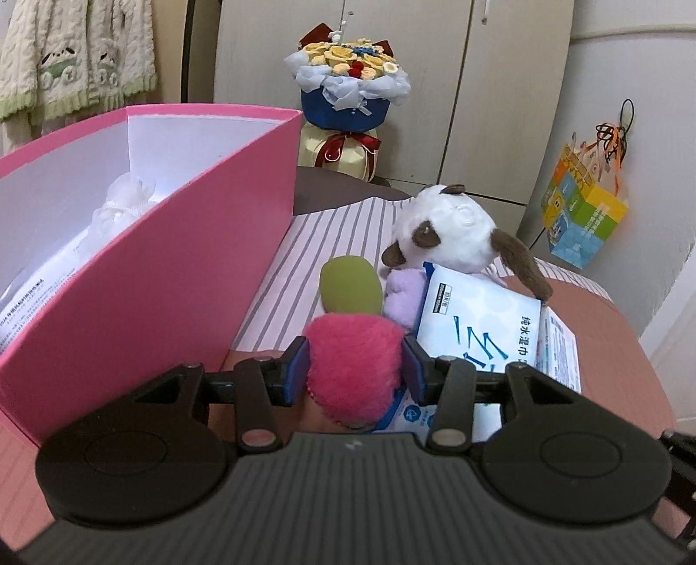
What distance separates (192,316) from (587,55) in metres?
1.139

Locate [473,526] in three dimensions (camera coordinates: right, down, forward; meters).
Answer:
(0.018, 0.039, 0.034)

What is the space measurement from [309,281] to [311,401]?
0.334ft

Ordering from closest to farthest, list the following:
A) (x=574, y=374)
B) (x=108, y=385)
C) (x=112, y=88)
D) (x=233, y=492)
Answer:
(x=233, y=492) → (x=108, y=385) → (x=574, y=374) → (x=112, y=88)

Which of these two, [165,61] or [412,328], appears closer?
[412,328]

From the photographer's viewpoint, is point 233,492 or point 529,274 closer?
point 233,492

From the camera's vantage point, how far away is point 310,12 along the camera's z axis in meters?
0.662

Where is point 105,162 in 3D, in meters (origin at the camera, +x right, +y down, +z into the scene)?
(-0.246, -0.106, 0.243)

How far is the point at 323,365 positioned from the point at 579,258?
0.700 m

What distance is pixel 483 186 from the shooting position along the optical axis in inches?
37.18

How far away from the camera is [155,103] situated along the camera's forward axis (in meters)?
0.873

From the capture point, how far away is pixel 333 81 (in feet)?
1.782

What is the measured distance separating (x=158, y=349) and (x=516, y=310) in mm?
182

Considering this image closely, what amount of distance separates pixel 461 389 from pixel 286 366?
0.060m

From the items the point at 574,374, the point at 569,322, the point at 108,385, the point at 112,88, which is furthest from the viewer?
the point at 112,88

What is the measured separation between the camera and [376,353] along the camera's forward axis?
0.139 metres

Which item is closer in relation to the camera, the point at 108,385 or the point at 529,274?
the point at 108,385

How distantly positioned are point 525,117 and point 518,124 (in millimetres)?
34

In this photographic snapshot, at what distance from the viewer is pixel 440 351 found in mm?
152

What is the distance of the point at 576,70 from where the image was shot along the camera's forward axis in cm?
68.7

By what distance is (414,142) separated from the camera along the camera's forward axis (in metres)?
0.876

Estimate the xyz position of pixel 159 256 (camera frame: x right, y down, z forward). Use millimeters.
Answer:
(-60, -4, 89)

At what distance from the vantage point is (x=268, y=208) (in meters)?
0.214
